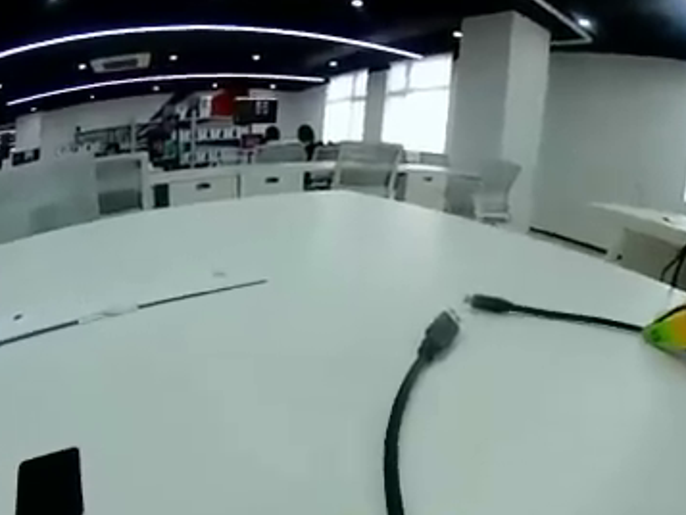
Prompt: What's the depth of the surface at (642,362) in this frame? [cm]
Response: 21.1 cm from the camera.

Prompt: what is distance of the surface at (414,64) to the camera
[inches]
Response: About 223.3 in.

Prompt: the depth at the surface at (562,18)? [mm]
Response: 3176 mm or so.

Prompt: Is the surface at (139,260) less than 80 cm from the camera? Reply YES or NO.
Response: YES

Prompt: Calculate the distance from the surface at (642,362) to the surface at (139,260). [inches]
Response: My estimate is 18.9 in.

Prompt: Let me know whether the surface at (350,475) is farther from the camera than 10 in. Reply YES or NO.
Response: NO

